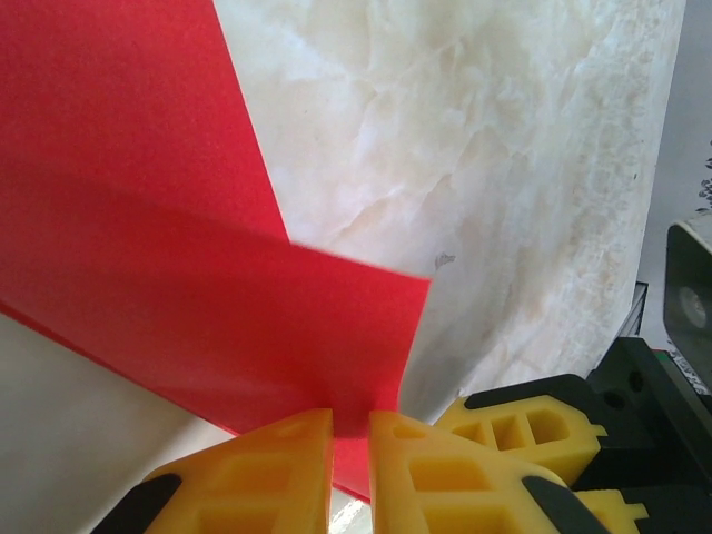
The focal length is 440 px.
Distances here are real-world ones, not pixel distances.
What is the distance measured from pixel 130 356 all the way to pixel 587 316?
370mm

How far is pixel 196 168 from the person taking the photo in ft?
0.269

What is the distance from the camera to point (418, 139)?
136 mm

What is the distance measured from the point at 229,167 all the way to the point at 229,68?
0.019 metres

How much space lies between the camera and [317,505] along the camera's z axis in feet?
0.218

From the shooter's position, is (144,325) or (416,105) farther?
(416,105)

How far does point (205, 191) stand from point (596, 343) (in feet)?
1.407

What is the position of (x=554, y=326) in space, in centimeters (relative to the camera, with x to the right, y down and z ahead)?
(13.8, 3.7, 29.1)

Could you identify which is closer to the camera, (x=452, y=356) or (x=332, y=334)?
(x=332, y=334)

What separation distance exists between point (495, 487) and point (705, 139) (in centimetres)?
59.5

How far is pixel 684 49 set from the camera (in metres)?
0.452

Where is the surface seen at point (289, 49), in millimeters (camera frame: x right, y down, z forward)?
(-13, -48, 94)

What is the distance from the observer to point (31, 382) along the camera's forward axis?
71mm

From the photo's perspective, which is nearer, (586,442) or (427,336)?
(586,442)

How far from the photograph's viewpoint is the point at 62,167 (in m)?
0.066

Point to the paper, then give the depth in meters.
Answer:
(168, 256), 0.078 meters

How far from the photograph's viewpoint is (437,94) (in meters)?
0.139

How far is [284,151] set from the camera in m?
0.099
